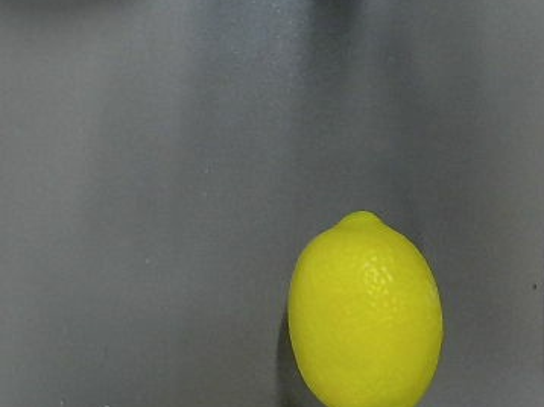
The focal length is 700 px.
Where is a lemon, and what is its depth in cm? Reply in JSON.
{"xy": [363, 299], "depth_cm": 28.1}
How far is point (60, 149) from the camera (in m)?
0.37
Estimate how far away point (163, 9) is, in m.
0.38
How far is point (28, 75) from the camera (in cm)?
37.7
